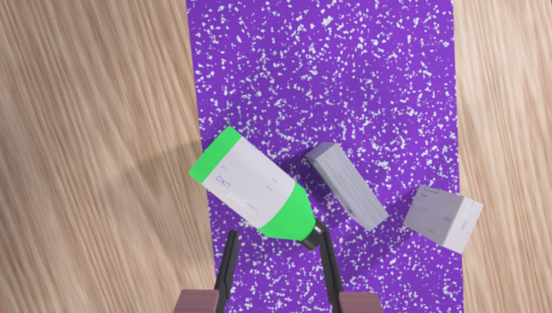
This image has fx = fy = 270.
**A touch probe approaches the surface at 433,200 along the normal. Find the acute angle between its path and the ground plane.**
0°

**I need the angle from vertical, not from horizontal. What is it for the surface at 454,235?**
90°

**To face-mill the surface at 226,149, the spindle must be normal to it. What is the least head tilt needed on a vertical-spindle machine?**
26°

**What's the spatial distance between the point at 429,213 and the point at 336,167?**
11.4 cm

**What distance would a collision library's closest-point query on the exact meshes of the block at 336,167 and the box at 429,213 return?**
4.8 cm

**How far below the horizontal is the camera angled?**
83°

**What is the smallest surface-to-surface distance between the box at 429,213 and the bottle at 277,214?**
9.7 cm

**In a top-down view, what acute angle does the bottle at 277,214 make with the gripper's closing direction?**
40°

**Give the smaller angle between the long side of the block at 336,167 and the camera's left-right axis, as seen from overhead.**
53°

